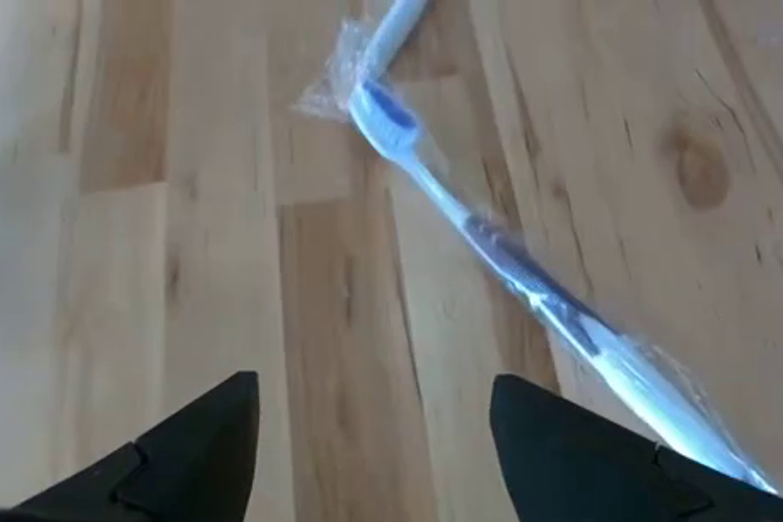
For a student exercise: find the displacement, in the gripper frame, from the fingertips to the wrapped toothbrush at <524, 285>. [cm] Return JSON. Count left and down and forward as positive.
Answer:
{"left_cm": -5.5, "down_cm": -0.2, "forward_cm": 7.5}
